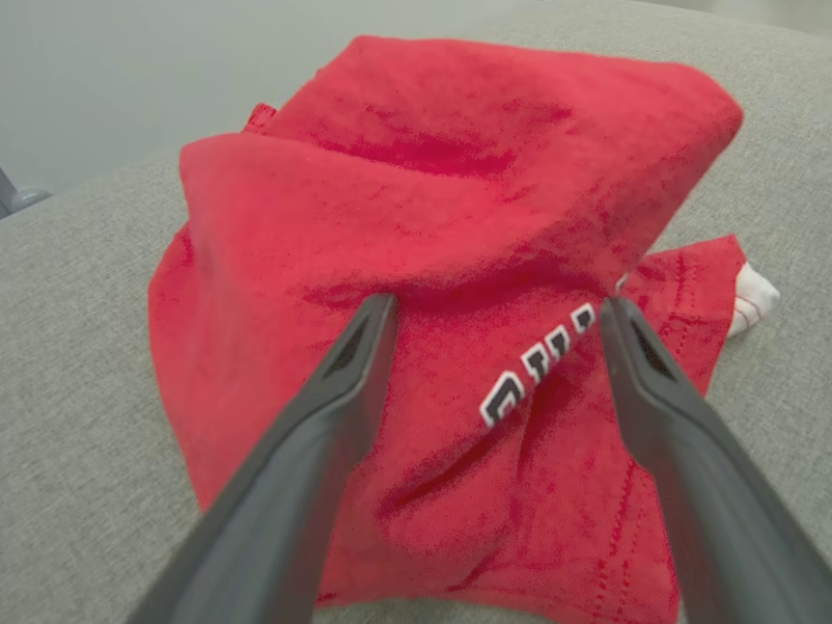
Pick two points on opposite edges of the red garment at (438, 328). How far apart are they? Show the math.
True size ≈ 12.3 cm
Edges: (398, 595), (481, 44)
Size in pixels = sqrt((481 - 398)^2 + (595 - 44)^2) = 557 px
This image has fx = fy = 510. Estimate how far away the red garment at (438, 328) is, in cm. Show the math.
Depth = focal length * true size / size in pixels = 510 * 12.3 / 557 = 11.3 cm
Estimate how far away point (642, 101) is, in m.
0.110
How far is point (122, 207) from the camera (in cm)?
24.4
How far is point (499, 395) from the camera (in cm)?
10.0
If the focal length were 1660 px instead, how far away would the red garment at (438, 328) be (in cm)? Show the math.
Depth = focal length * true size / size in pixels = 1660 * 12.3 / 557 = 36.7 cm
